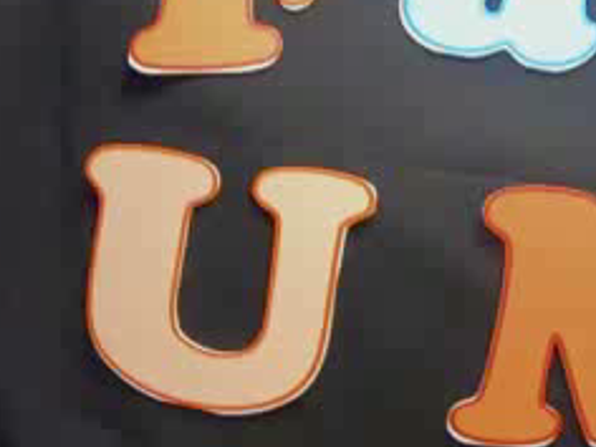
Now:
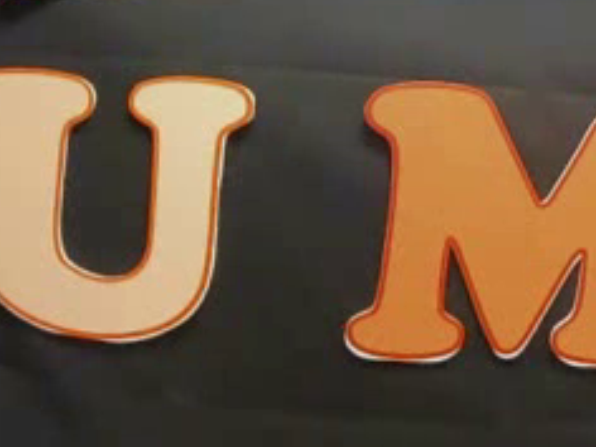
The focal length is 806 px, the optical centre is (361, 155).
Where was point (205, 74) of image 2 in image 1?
[329, 166]
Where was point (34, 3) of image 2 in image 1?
[161, 82]
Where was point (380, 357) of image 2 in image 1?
[480, 442]
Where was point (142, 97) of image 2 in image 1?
[266, 184]
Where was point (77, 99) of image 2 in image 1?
[201, 181]
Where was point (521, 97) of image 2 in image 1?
out of view
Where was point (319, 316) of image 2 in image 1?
[425, 402]
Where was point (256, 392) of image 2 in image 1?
out of view
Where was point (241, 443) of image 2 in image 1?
out of view
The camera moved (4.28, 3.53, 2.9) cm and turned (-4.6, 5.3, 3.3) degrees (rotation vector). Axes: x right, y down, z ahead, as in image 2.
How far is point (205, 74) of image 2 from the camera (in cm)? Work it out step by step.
In image 1: (329, 166)
Lens distortion: too large to triangulate
Estimated depth: about 74.0 cm
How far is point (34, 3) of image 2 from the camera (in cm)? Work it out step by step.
In image 1: (161, 82)
Lens distortion: too large to triangulate
Estimated depth: about 75.7 cm
